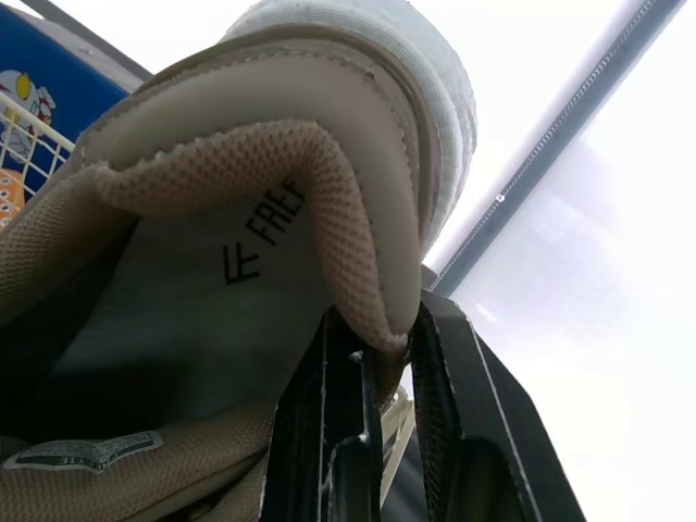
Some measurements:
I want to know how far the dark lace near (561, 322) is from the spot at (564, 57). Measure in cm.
Not found.

